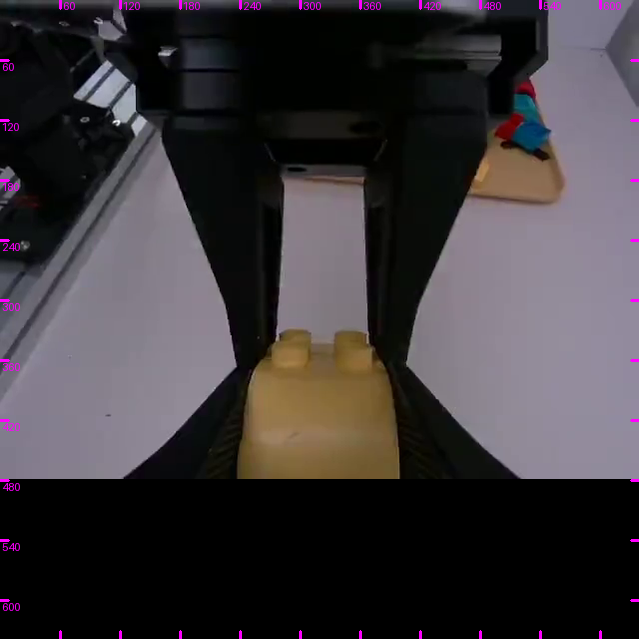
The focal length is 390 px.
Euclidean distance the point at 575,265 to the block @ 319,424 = 0.42 metres
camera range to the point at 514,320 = 0.37 metres
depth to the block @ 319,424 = 0.08 metres
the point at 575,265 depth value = 0.41 metres
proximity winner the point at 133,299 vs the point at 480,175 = the point at 133,299
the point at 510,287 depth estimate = 0.39 metres
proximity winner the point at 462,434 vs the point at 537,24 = the point at 462,434
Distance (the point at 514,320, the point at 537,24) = 0.34 metres
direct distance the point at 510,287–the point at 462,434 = 0.37 metres
